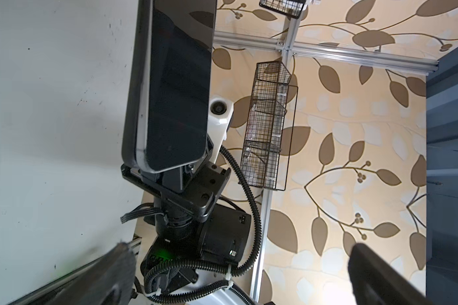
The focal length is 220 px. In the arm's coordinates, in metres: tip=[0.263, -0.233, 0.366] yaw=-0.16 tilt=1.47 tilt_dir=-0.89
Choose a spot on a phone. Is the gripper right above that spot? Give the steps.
Phone: at (165, 131)
Where the gripper would land: left of the picture
Gap right in the picture ≈ 0.060 m
Gap up in the picture ≈ -0.032 m
Picture right, in the arm's axes = (cos(yaw), sin(yaw)) = (cos(-0.16), sin(-0.16)) = (0.987, -0.159)
Picture up, in the arm's axes = (-sin(yaw), cos(yaw)) = (0.159, 0.987)
Move = gap right · picture right + gap up · picture up = 0.060 · (0.987, -0.159) + (-0.032) · (0.159, 0.987) = (0.054, -0.041) m
New position = tip + move = (0.263, -0.233) + (0.054, -0.041) = (0.317, -0.274) m
Distance to move = √(0.054² + (-0.041)²) = 0.068 m
Lined up (within 0.02 m)? 0.068 ≥ 0.02, so no
